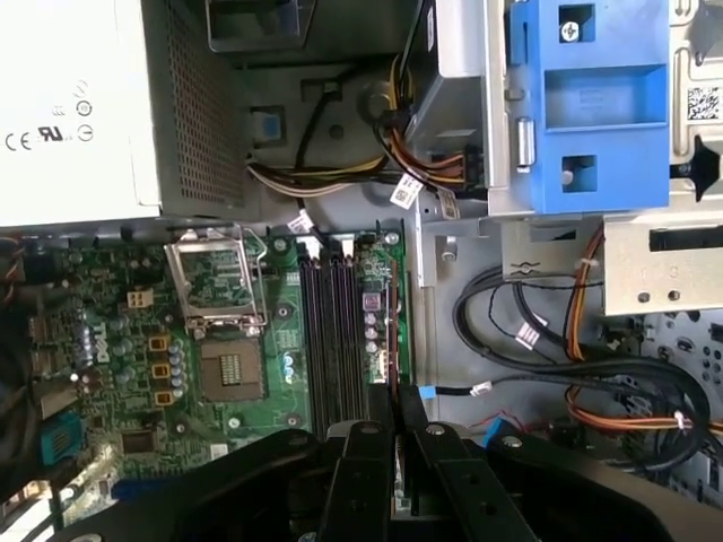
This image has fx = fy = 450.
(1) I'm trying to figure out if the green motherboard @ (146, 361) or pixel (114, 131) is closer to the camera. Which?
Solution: pixel (114, 131)
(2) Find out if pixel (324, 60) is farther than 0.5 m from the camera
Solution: no
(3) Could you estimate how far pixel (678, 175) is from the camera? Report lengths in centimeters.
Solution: 14
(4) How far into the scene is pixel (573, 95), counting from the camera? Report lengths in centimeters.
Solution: 14
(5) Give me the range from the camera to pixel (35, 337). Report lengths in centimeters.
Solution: 29
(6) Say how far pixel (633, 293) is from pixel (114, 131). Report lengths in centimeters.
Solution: 18
